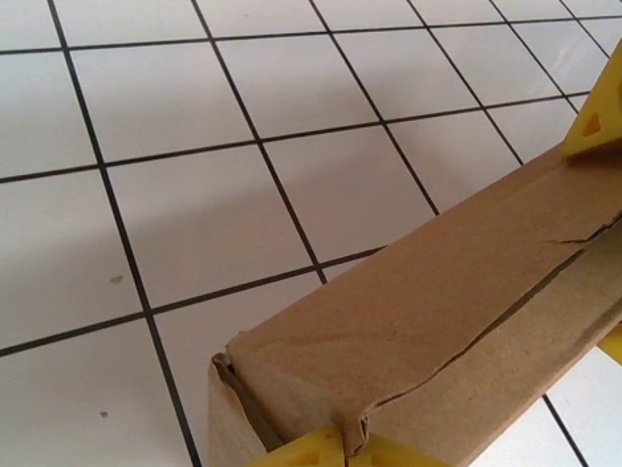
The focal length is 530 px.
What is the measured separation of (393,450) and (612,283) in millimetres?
81

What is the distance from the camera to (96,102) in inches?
13.50

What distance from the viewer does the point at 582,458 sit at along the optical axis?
0.28 m

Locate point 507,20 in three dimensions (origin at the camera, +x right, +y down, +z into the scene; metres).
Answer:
(0.194, -0.210, 0.522)

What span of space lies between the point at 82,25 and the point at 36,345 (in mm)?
233

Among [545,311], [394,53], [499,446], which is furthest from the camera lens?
[394,53]

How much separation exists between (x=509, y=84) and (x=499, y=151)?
3.56 inches

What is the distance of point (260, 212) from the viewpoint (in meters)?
0.33

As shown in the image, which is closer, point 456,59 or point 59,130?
point 59,130

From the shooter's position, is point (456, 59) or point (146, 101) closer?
point (146, 101)

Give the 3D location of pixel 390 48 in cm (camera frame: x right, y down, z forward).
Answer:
(6.7, -15.5, 44.9)

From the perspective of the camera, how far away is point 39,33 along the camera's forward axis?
14.28 inches

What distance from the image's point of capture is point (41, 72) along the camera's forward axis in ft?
1.13

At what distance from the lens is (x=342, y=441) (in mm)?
84

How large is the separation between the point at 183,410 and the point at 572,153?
0.20m

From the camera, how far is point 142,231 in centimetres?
30.0

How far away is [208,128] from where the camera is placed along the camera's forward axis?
354 mm

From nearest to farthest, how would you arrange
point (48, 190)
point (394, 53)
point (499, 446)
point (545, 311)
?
1. point (545, 311)
2. point (499, 446)
3. point (48, 190)
4. point (394, 53)

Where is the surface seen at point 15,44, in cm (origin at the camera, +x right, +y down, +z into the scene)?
(-19.1, -12.1, 35.3)

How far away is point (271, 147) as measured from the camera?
357 millimetres

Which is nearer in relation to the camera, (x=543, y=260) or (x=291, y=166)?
(x=543, y=260)

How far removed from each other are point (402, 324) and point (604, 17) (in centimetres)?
62.1
